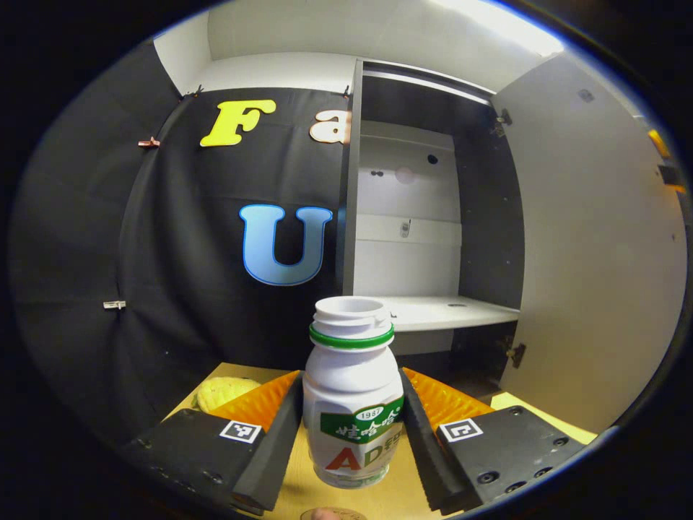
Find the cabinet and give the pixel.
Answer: x=405, y=238
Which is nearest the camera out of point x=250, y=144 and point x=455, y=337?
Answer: Point x=455, y=337
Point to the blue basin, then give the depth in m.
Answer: The camera can't see the blue basin from here.
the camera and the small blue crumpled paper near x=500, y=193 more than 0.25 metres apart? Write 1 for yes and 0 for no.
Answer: I can't find the small blue crumpled paper in this picture.
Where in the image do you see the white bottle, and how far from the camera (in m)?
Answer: x=351, y=375, 0.092 metres
